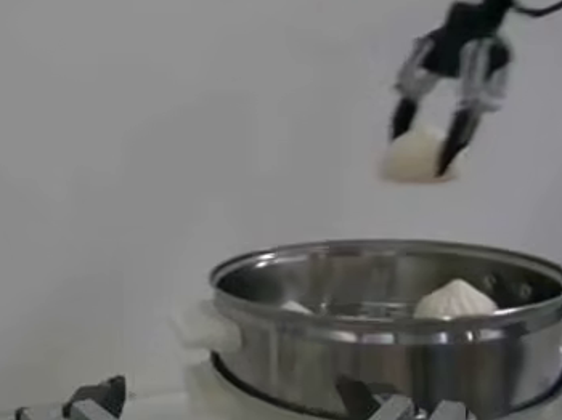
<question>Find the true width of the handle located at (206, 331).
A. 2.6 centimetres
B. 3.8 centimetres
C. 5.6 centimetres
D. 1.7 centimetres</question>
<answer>B</answer>
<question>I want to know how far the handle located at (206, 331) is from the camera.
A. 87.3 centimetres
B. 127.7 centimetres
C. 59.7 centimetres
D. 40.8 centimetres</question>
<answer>D</answer>
